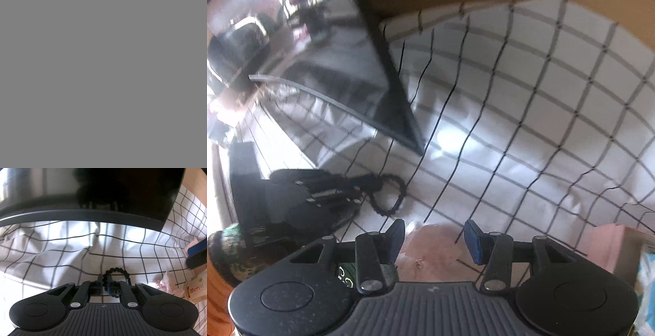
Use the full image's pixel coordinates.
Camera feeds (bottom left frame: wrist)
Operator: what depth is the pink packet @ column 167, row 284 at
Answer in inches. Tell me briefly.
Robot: Approximately 5.7 inches.
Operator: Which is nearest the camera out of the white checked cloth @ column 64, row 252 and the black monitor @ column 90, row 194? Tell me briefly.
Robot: I'd say the black monitor.
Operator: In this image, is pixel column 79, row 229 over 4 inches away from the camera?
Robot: Yes
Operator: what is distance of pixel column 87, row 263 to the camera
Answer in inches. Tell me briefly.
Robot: 6.6 inches.
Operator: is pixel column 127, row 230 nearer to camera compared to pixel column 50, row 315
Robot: No
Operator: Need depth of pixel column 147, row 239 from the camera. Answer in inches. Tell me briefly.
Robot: Pixel column 147, row 239 sits about 8.9 inches away.
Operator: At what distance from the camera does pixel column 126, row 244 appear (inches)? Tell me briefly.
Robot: Maybe 8.5 inches.
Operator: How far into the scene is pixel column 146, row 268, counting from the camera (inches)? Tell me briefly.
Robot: 8.1 inches.
